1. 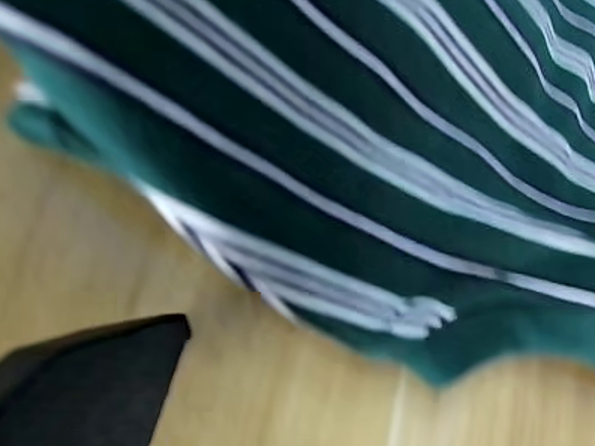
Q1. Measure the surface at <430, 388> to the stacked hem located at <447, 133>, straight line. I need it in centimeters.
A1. About 7.9 centimeters apart.

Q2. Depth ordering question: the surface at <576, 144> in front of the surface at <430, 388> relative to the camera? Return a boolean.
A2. False

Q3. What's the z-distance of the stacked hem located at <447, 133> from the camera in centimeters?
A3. I'd estimate 14.4 centimeters.

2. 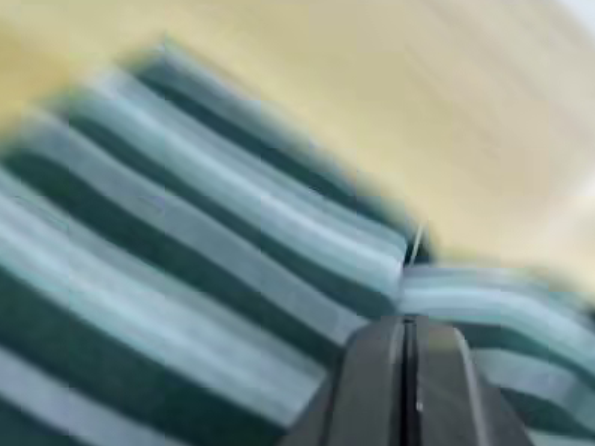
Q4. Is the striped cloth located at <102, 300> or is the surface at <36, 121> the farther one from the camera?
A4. The surface at <36, 121> is the farther one.

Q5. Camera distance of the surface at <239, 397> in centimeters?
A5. The camera is 9.7 centimeters from the surface at <239, 397>.

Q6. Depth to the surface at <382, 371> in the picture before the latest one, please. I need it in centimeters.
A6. Looks like 12.1 centimeters.

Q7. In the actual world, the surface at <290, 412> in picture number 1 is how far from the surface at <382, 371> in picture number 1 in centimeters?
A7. About 2.8 centimeters.

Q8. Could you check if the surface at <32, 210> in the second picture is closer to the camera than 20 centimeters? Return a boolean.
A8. True

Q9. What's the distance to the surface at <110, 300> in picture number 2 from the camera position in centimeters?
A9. Its depth is about 10.3 centimeters.

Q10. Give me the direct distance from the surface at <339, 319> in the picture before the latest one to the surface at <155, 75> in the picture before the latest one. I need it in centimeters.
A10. About 7.3 centimeters, straight-line.

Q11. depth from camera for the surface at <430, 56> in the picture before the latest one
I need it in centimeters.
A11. It's about 14.8 centimeters away.

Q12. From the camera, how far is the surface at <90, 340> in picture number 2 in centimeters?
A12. Estimated at 9.6 centimeters.

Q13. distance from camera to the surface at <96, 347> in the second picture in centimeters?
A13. Close to 9.6 centimeters.

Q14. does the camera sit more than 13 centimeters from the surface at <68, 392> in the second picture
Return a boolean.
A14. False

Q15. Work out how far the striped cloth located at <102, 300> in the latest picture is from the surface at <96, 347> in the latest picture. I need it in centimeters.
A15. Estimated: 1.1 centimeters.

